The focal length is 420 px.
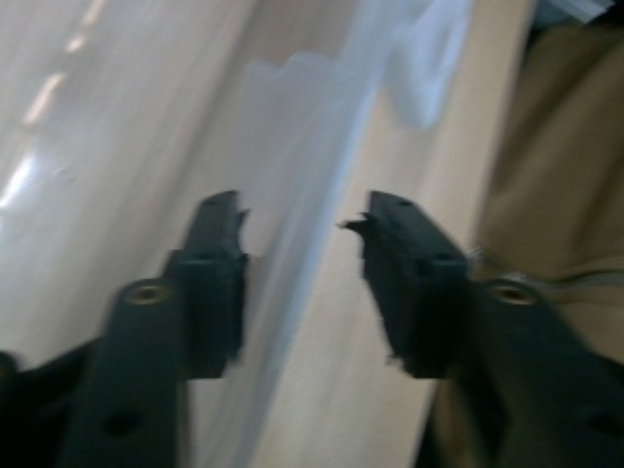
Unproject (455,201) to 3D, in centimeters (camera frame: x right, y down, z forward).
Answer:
(6.5, -1.5, 20.2)

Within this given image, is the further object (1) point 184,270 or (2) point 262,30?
(2) point 262,30

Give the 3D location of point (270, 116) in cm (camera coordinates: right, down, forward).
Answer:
(-1.8, -5.1, 18.1)

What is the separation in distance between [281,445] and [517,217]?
6.95 inches

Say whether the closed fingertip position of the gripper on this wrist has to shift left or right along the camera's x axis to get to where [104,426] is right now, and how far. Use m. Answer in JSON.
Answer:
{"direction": "left", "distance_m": 0.017}

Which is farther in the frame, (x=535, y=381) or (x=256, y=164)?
(x=256, y=164)

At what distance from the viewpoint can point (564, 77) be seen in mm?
283

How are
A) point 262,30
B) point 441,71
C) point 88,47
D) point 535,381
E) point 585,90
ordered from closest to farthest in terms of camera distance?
point 535,381, point 441,71, point 88,47, point 262,30, point 585,90

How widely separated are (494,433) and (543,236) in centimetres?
20.0

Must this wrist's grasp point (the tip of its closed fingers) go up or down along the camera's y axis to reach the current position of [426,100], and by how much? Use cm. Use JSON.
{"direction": "up", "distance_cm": 3.6}

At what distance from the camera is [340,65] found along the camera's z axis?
0.195 metres

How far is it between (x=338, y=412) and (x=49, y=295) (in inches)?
4.73

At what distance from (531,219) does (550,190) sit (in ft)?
0.063

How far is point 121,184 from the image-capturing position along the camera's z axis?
0.159 meters

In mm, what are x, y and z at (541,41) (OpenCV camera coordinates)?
(156, -132, 304)

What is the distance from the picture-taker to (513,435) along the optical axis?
2.28 inches

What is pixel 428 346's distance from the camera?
0.273 ft

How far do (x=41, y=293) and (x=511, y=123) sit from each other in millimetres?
264

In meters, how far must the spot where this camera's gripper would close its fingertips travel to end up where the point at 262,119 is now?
0.086

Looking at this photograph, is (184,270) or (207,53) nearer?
(184,270)

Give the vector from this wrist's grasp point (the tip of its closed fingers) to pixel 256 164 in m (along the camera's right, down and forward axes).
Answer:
(-0.018, -0.024, 0.069)

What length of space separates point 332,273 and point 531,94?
0.190m

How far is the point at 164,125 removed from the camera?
167 mm

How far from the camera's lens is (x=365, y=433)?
17.4 centimetres

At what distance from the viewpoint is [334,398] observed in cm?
17.3

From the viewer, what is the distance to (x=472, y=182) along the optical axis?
8.12 inches

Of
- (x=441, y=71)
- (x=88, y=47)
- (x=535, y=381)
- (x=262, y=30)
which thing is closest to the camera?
(x=535, y=381)
